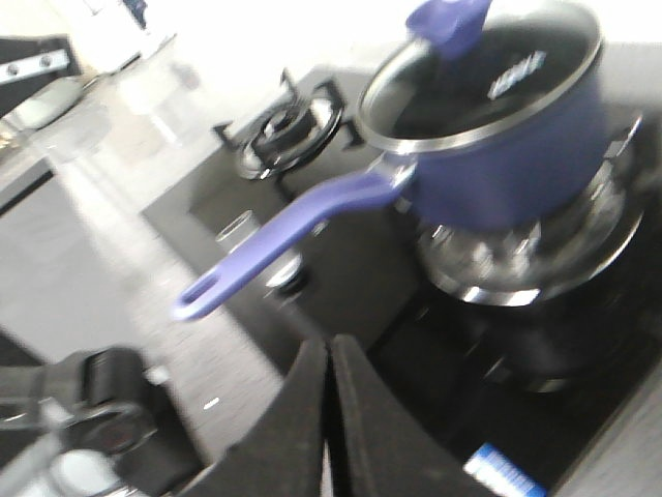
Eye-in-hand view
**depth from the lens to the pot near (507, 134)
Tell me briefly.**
Estimated at 0.30 m.

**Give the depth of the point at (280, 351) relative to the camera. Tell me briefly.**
0.47 m from the camera.

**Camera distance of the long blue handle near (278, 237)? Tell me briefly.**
Depth: 0.32 m.

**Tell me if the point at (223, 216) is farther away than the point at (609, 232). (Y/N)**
Y

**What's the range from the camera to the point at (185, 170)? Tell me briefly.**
Roughly 0.87 m from the viewpoint.

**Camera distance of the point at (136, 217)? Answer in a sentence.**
The camera is 0.83 m from the point at (136, 217).

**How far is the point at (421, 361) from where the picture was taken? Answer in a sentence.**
I'd say 0.39 m.

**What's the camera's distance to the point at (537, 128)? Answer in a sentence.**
I'd estimate 0.30 m.

